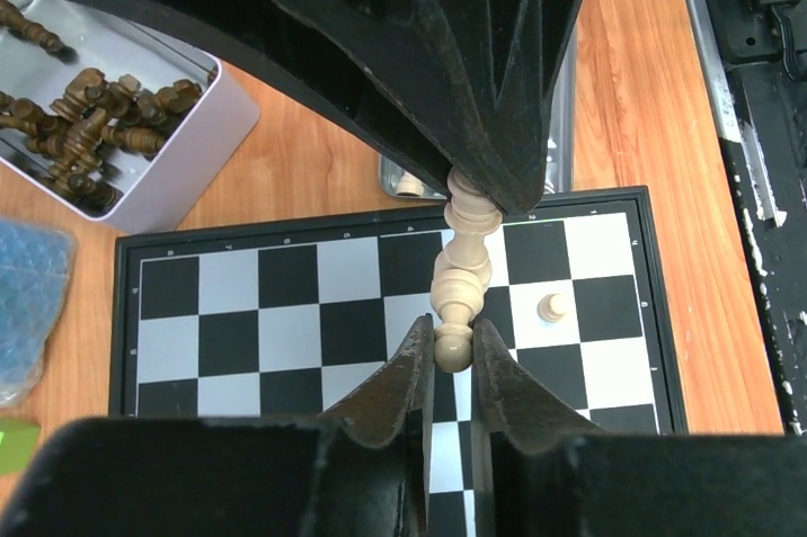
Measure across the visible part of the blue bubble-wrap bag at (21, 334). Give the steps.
True size ≈ 10.1 cm
Opposite edges: (21, 224), (21, 395)
Size in pixels = 395 - 224 = 171 px
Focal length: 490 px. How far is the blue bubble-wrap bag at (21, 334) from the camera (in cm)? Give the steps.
Distance = focal length × true size / size in pixels = 490 × 10.1 / 171 = 28.9 cm
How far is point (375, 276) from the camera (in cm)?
27.9
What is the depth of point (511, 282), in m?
0.28
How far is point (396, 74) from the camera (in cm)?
7.0
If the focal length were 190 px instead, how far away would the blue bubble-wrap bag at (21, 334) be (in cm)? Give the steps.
Distance = focal length × true size / size in pixels = 190 × 10.1 / 171 = 11.2 cm
